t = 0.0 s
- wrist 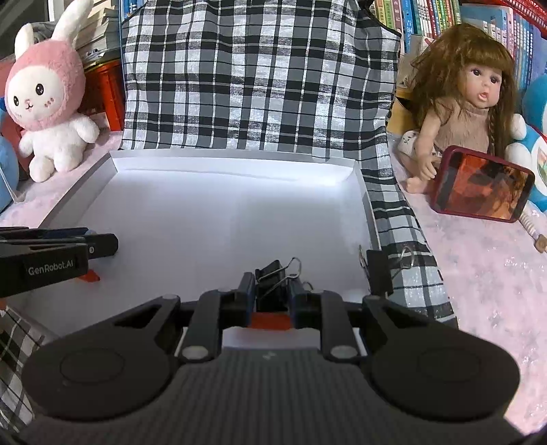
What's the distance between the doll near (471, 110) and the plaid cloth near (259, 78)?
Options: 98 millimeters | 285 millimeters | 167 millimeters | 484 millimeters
285 millimeters

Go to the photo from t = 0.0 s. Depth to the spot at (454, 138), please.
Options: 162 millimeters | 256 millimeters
256 millimeters

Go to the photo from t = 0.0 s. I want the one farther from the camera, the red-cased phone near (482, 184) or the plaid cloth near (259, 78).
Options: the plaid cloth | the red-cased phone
the plaid cloth

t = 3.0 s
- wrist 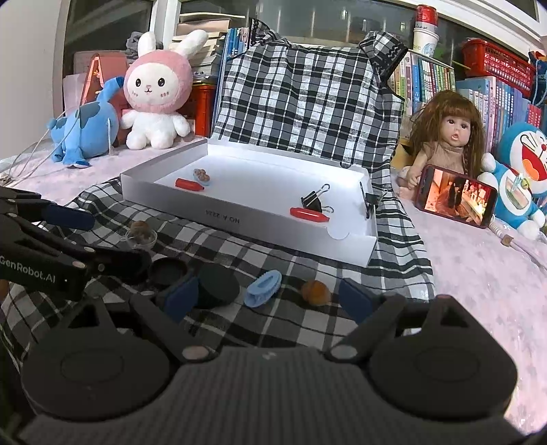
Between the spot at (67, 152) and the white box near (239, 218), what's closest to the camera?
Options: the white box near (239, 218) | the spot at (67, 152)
the white box near (239, 218)

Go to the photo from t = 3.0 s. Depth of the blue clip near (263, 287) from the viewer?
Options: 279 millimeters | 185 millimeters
185 millimeters

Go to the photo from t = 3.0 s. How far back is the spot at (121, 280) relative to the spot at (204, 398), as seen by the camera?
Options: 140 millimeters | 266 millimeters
140 millimeters

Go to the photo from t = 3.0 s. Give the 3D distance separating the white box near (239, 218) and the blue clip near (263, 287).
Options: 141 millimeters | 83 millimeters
83 millimeters

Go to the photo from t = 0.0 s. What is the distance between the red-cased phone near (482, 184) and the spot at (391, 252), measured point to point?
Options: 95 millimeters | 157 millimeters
157 millimeters

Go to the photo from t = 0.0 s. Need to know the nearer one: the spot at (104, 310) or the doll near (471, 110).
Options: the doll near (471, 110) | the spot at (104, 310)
the spot at (104, 310)

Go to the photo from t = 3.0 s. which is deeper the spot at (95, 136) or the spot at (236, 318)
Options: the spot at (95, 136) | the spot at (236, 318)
the spot at (95, 136)

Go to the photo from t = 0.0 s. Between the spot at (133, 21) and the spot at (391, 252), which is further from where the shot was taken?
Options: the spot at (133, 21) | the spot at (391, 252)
the spot at (133, 21)

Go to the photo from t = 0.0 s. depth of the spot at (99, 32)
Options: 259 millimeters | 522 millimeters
259 millimeters

